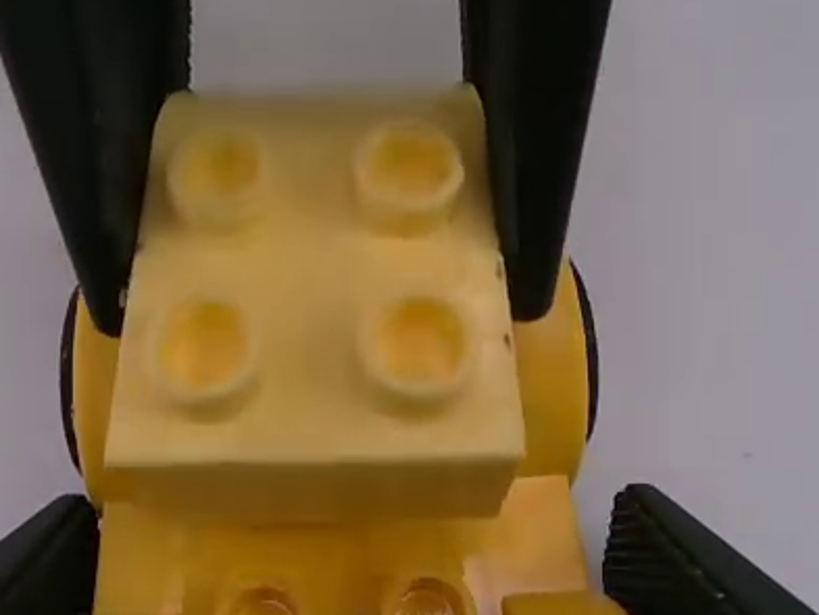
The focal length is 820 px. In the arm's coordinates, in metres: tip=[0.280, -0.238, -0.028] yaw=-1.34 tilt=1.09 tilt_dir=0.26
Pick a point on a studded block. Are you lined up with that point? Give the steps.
Studded block: pixel (313, 359)
Where the gripper would land if lowered straight down: (357, 536)
Gap right in the picture: about -0.002 m
Gap up in the picture: about 0.006 m
Picture right, in the arm's axes = (cos(yaw), sin(yaw)) = (cos(-1.34), sin(-1.34)) = (0.229, -0.973)
Picture up, in the arm's axes = (-sin(yaw), cos(yaw)) = (0.973, 0.229)
Move = gap right * picture right + gap up * picture up = -0.002 * (0.229, -0.973) + 0.006 * (0.973, 0.229) = (0.005, 0.003) m
Target = tip + move = (0.280, -0.238) + (0.005, 0.003) = (0.285, -0.235) m
Length of the move = sqrt(0.005^2 + 0.003^2) = 0.006 m
Lined up (within 0.02 m)? 0.006 < 0.02, so yes
